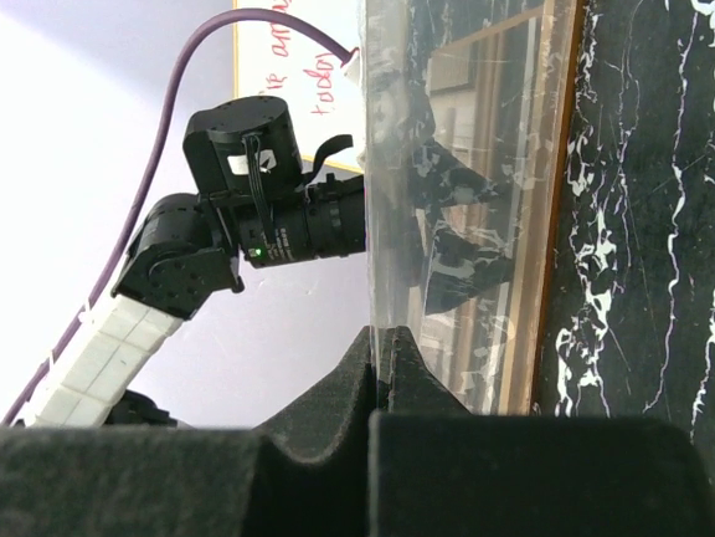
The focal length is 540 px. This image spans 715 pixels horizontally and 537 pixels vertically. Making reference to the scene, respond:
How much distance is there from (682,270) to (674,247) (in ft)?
0.042

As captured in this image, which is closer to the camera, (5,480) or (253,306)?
(5,480)

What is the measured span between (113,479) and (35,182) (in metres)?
0.989

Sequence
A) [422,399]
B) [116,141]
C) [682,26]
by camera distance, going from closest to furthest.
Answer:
[422,399] < [682,26] < [116,141]

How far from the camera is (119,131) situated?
0.891m

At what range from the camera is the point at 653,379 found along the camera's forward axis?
0.277 metres

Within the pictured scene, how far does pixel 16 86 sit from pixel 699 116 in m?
0.937

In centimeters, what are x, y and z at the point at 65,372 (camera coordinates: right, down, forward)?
(-23.0, 8.2, 44.9)

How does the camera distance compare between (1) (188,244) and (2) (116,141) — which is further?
(2) (116,141)

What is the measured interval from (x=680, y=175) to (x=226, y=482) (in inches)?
11.51

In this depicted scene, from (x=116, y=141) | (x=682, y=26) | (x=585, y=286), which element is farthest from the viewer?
(x=116, y=141)

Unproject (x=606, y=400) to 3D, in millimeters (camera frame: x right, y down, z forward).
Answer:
(154, 82, 317)

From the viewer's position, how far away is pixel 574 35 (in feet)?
1.169

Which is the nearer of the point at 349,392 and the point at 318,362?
the point at 349,392

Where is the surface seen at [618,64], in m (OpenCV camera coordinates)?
(0.159, -0.124, 0.311)

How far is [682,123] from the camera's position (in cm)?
25.9

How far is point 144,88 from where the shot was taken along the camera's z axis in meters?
0.887

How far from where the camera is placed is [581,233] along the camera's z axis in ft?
1.138

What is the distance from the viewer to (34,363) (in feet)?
3.021

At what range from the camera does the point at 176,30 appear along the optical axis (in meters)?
0.882

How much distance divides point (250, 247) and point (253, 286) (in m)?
0.563

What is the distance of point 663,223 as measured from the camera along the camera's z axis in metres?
0.271

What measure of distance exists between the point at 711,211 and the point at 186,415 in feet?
2.956
